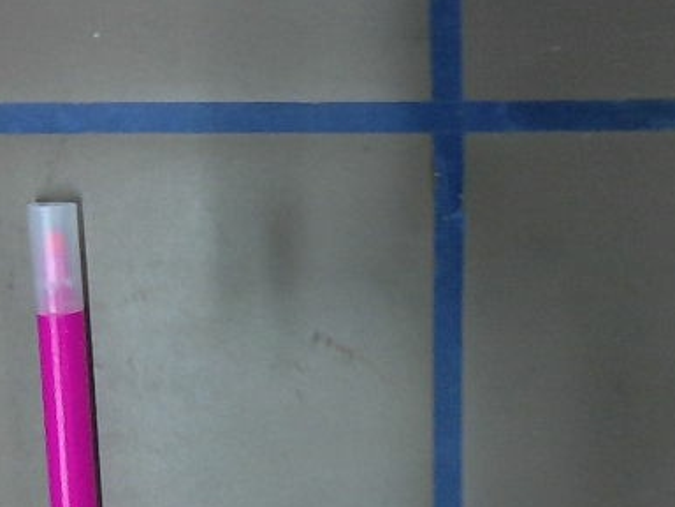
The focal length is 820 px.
By my estimate, the point at (x=14, y=161) is 26.6 centimetres from the camera.
Relative to the camera, the point at (x=445, y=32) sits at a depth of 26.0 centimetres.
The camera sees the point at (x=74, y=273) at a depth of 26.6 centimetres.
From the viewpoint of this photo, the point at (x=584, y=381) is 27.5 centimetres away.
